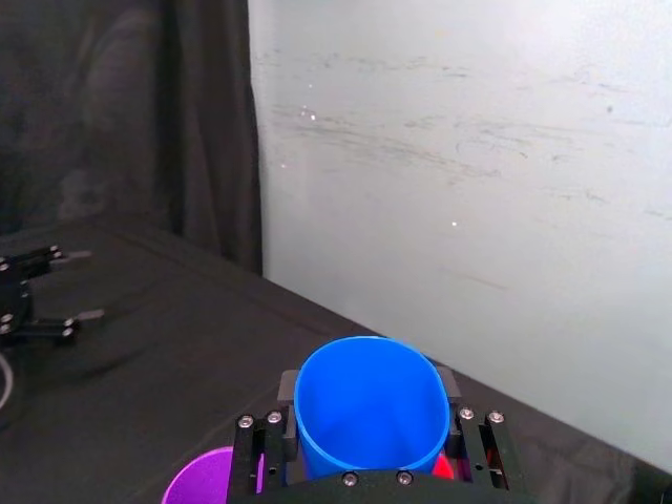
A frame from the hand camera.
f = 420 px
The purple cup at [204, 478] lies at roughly 25 cm from the camera.
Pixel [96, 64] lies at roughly 71 cm from the camera.
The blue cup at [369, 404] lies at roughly 19 cm from the camera.
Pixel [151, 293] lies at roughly 56 cm from the camera.
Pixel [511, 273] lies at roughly 67 cm from the camera.
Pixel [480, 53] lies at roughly 59 cm from the camera.
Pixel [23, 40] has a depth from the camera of 65 cm.
